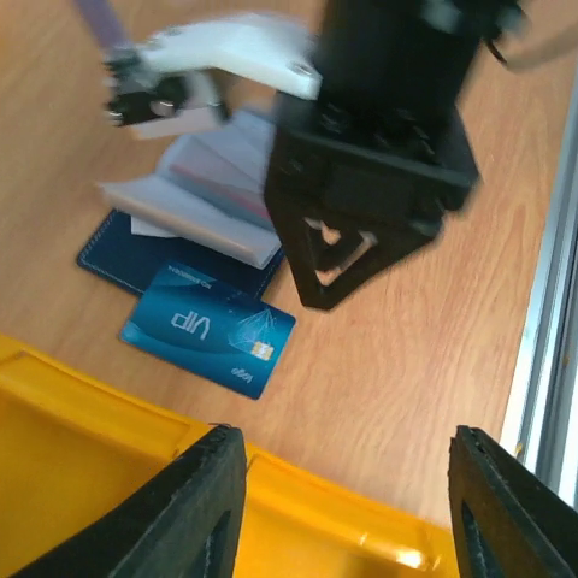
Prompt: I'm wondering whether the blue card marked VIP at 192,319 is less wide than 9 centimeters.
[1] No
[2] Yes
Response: [2]

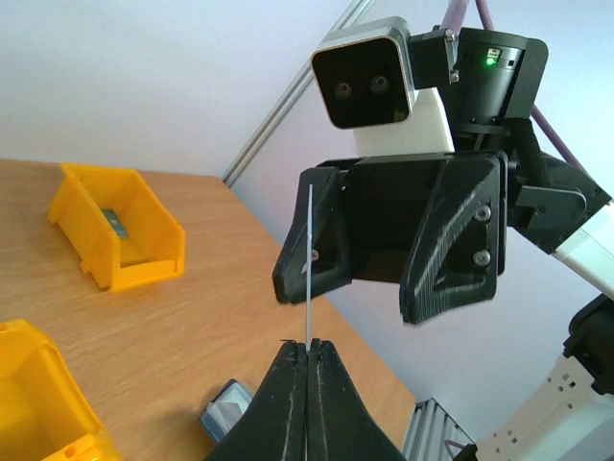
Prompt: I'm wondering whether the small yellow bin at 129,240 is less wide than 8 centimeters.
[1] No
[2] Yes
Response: [1]

